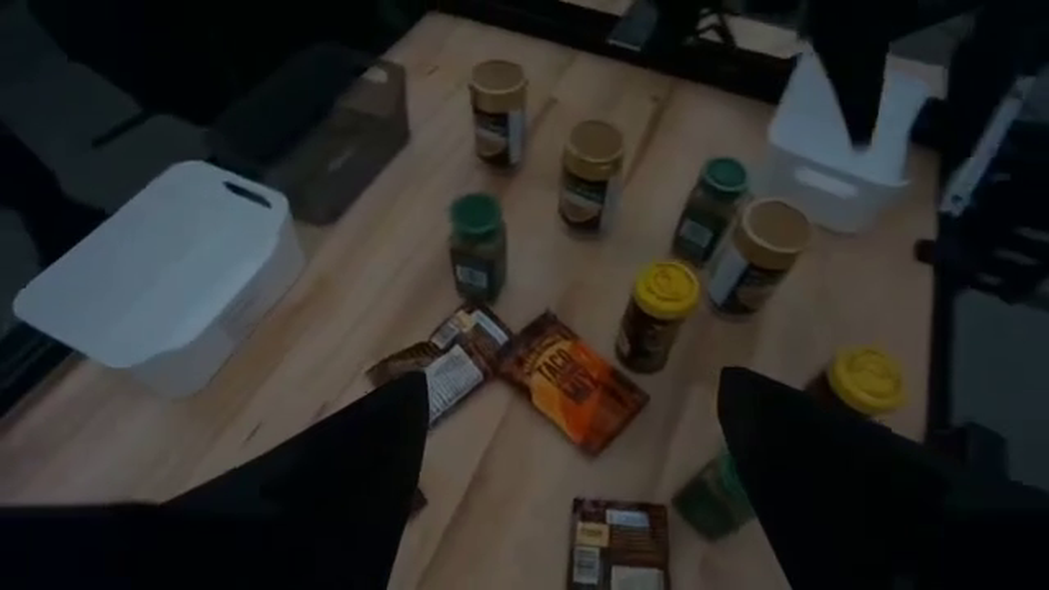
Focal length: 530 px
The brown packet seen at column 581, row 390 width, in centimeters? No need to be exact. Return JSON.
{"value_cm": 7}

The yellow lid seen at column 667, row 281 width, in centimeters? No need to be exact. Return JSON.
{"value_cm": 5}

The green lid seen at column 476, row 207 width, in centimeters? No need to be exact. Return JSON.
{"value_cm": 4}

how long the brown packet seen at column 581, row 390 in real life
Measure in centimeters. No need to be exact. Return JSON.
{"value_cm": 12}

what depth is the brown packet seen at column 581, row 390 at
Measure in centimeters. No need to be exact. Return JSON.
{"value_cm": 45}

